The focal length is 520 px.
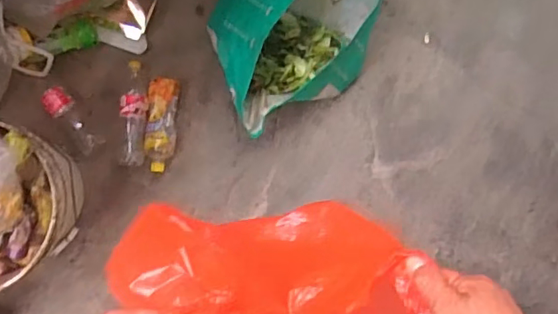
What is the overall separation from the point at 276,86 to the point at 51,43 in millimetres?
514

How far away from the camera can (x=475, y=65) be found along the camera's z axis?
1.39 meters

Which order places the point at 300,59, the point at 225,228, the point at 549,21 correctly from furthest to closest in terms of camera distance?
1. the point at 549,21
2. the point at 300,59
3. the point at 225,228

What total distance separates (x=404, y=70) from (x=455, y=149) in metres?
0.24

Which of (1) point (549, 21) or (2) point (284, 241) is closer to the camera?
(2) point (284, 241)

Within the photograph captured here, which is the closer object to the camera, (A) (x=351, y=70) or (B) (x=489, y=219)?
(A) (x=351, y=70)

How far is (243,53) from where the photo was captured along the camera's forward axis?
109.4 centimetres

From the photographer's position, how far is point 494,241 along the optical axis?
1.38 m

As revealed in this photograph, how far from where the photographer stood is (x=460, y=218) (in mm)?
1368

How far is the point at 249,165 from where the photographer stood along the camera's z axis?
1274 millimetres

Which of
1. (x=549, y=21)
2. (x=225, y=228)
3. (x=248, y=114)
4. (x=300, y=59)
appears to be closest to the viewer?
(x=225, y=228)

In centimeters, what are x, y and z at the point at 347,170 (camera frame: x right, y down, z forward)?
(17.1, 3.3, 131.3)

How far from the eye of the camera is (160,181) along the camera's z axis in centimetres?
121.1

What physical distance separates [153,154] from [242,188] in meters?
0.23

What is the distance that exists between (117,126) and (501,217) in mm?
996

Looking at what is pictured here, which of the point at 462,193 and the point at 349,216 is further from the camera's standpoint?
the point at 462,193

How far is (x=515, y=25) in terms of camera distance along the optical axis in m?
1.42

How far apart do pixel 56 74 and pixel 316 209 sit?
0.79 metres

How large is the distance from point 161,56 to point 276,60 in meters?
0.27

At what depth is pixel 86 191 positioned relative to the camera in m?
1.19

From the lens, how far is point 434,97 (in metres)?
1.37

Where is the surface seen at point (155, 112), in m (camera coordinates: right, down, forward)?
(-0.282, -0.101, 1.183)

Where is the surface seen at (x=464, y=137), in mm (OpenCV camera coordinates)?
(486, -52, 1389)
